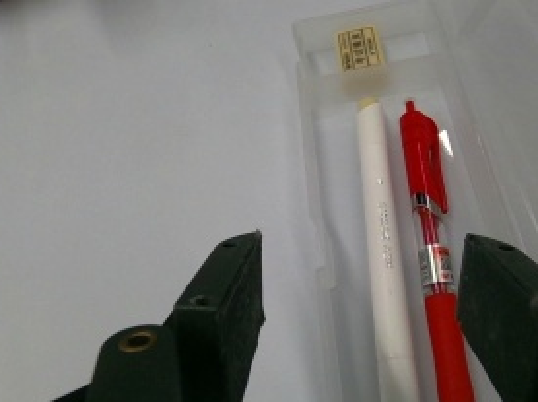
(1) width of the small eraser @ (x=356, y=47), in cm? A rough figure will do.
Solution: about 2 cm
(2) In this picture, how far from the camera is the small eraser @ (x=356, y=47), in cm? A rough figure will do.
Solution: about 21 cm
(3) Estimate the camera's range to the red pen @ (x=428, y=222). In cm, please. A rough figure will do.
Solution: about 17 cm
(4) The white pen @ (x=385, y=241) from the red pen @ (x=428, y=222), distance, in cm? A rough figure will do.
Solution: about 2 cm
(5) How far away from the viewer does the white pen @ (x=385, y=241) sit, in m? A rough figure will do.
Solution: about 0.16 m
